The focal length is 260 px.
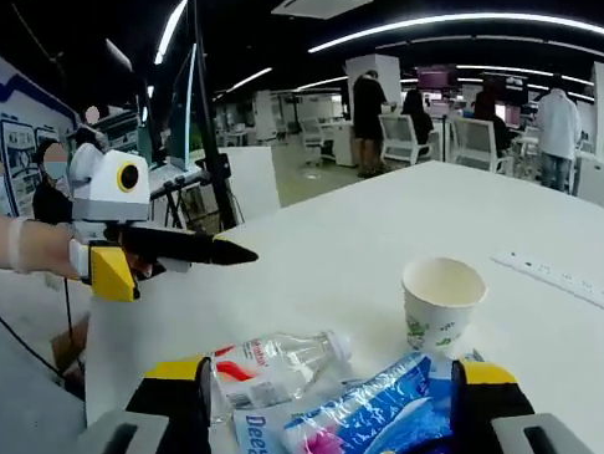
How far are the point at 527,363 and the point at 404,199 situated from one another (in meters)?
0.47

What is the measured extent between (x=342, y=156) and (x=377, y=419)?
169.09 inches

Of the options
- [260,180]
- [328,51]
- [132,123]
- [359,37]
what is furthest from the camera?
[328,51]

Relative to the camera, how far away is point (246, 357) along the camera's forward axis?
17.8 centimetres

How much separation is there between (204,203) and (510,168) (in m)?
3.02

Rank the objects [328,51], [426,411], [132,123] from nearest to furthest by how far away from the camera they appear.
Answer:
[426,411]
[132,123]
[328,51]

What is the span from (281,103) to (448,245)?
5.65 metres

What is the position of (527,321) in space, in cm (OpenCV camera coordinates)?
(25.3, 10.3, 20.0)

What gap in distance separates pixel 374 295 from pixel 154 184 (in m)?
0.42

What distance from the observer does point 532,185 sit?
1.995 ft

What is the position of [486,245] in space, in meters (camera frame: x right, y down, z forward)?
(0.303, 0.026, 0.354)

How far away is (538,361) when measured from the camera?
0.15 meters

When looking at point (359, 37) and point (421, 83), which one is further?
point (359, 37)

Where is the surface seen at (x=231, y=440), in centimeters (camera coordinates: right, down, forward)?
(-6.3, 17.2, 15.6)

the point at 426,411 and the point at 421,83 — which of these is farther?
the point at 421,83

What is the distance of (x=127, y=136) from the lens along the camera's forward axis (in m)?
3.70

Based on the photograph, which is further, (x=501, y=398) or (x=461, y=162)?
(x=461, y=162)

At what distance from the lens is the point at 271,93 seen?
5181 mm

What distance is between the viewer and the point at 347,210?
0.56m

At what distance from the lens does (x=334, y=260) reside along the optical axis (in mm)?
389

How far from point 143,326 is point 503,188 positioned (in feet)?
2.98

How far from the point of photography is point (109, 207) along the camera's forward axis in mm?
184

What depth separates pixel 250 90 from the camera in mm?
5149
